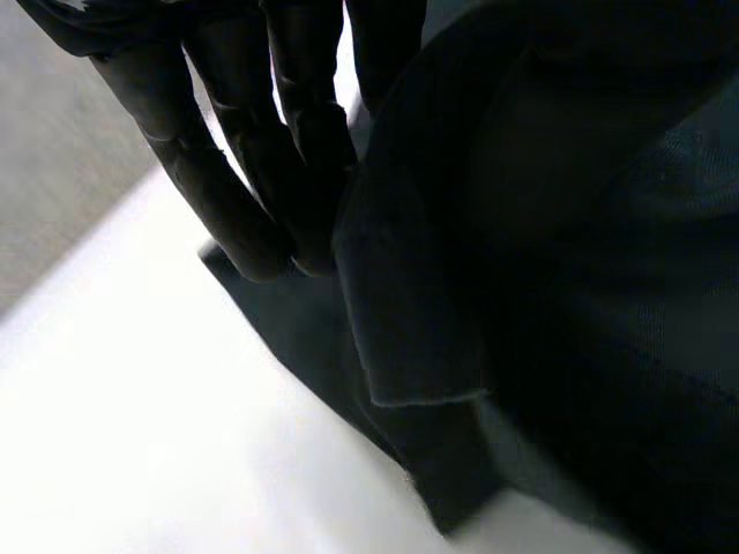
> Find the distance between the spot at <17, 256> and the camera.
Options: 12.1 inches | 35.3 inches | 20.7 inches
20.7 inches
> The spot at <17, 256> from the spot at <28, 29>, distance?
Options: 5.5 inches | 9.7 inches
9.7 inches
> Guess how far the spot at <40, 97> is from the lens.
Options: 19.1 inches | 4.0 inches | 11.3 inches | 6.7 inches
19.1 inches
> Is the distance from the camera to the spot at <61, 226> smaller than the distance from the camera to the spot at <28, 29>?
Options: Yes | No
No
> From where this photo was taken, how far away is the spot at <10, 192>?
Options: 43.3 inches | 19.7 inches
19.7 inches
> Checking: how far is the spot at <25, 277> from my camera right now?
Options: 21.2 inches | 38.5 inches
21.2 inches
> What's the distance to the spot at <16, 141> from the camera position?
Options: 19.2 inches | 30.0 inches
19.2 inches
